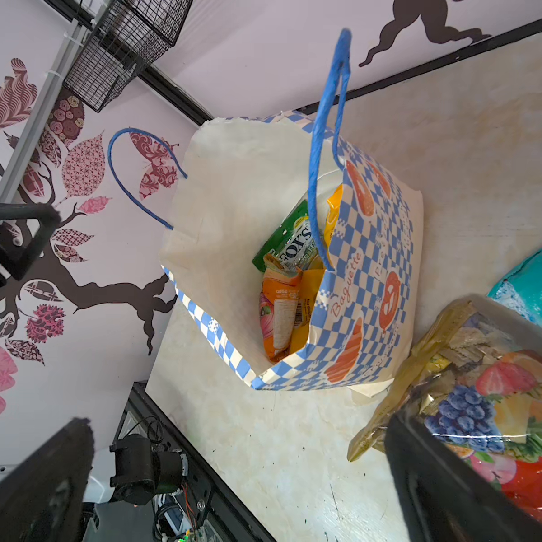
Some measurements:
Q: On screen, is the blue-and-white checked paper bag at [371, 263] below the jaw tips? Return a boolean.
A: False.
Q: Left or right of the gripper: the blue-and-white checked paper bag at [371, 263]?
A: Right.
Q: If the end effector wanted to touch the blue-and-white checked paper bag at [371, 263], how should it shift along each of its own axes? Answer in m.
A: 0.109 m to the right, 0.028 m down, 0.166 m forward.
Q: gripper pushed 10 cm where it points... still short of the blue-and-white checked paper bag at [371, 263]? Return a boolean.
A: True
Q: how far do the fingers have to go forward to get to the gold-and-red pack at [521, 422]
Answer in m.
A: 0.095 m.
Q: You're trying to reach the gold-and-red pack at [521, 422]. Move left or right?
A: Right.
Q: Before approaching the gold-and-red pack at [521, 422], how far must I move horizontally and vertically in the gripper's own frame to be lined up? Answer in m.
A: 0.214 m to the right, 0.119 m down.
